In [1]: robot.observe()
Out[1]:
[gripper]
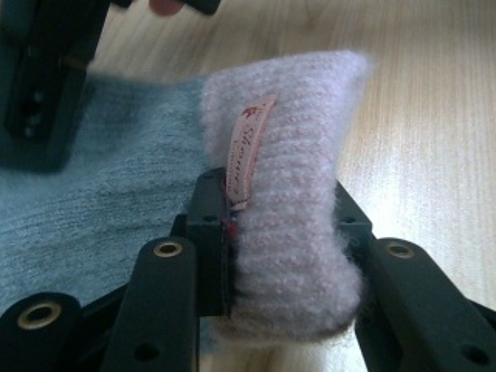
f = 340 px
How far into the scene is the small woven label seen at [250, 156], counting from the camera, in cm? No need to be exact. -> I'd estimate 9 centimetres.
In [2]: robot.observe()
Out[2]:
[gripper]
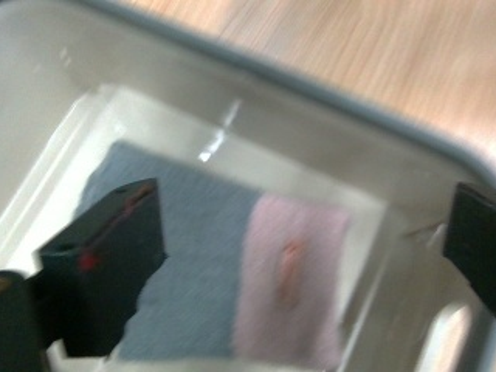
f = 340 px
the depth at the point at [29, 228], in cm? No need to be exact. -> Depth: 23 centimetres.
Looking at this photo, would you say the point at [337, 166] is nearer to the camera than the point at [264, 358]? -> Nope
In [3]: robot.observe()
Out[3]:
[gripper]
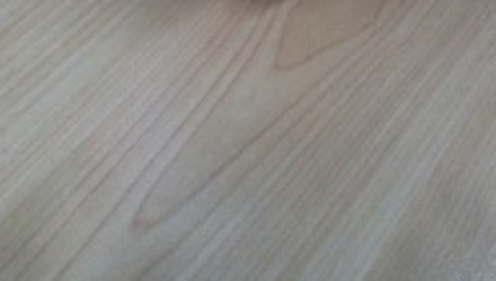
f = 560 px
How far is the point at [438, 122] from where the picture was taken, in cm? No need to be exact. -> The point at [438, 122] sits about 14 centimetres away.
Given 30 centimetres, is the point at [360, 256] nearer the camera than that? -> Yep
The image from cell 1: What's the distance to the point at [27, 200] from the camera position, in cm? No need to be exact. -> Roughly 11 centimetres from the viewpoint.
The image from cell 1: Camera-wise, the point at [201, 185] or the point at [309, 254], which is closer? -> Pretty sure it's the point at [309, 254].
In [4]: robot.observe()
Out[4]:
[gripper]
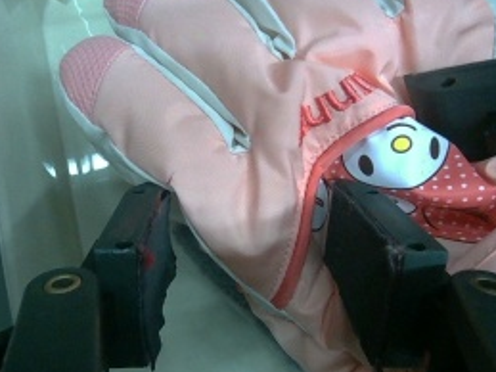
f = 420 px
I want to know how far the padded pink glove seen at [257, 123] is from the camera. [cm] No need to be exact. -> Depth: 9 centimetres.
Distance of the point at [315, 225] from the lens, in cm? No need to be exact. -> It's about 9 centimetres away.
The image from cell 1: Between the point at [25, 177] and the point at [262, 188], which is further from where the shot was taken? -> The point at [25, 177].
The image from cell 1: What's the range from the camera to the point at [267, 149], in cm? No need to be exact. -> Estimated at 9 centimetres.
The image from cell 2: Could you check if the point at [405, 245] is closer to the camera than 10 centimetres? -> Nope
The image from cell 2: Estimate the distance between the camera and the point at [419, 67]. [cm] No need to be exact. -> About 23 centimetres.
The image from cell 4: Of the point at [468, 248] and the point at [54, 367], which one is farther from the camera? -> My answer is the point at [468, 248].
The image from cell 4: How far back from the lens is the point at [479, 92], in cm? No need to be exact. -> Roughly 9 centimetres from the viewpoint.
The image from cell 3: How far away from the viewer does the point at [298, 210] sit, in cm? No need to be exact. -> Approximately 13 centimetres.
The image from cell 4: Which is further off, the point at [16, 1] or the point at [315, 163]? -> The point at [16, 1] is the farther one.
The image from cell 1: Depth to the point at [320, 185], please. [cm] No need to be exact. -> Around 8 centimetres.
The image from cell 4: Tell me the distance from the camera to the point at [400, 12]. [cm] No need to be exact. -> The camera is 9 centimetres from the point at [400, 12].
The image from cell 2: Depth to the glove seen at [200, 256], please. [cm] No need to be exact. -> Depth: 18 centimetres.
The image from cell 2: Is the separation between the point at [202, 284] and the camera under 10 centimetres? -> Nope
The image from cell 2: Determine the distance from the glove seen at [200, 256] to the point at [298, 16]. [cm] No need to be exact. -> About 18 centimetres, straight-line.
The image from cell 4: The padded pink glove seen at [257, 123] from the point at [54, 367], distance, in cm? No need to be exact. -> Roughly 6 centimetres.
